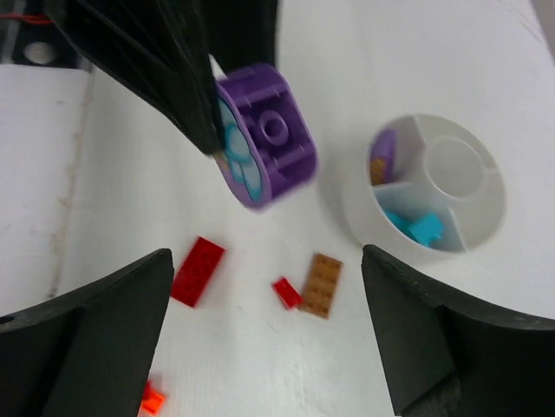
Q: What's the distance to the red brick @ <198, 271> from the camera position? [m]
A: 0.331
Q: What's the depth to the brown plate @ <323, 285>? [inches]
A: 14.2
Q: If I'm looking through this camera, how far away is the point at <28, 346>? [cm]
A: 6.4
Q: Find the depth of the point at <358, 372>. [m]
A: 0.346
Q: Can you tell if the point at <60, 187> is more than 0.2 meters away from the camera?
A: Yes.
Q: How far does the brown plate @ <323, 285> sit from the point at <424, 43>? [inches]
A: 16.2
